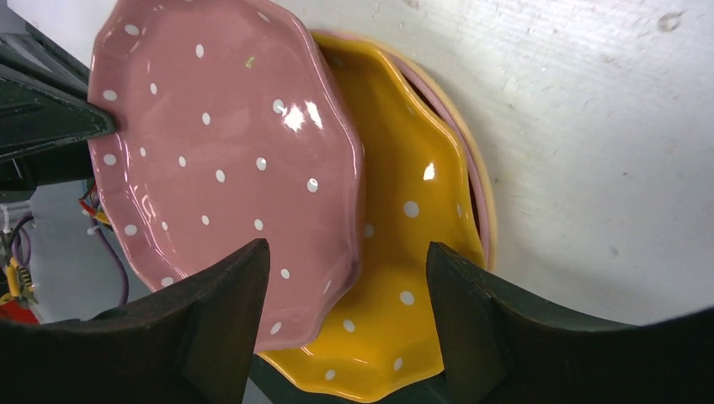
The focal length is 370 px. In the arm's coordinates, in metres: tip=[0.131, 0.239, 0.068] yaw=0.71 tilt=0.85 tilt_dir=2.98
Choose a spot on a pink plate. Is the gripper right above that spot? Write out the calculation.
Pink plate: pixel (229, 160)
Going straight down, the gripper lands at: (354, 242)
Offset right in the image ≈ -0.080 m
Offset up in the image ≈ 0.028 m
Image right, in the arm's axes = (cos(yaw), sin(yaw)) = (cos(0.71), sin(0.71)) = (0.758, 0.652)
Image up, in the arm's axes = (-sin(yaw), cos(yaw)) = (-0.652, 0.758)
Move = offset right · image right + offset up · image up = -0.080 · (0.758, 0.652) + 0.028 · (-0.652, 0.758) = (-0.079, -0.031) m
New position = tip + move = (0.131, 0.239) + (-0.079, -0.031) = (0.052, 0.208) m
Length of the move = √((-0.079)² + (-0.031)²) = 0.085 m
Lined up (within 0.02 m)? 0.085 ≥ 0.02, so no
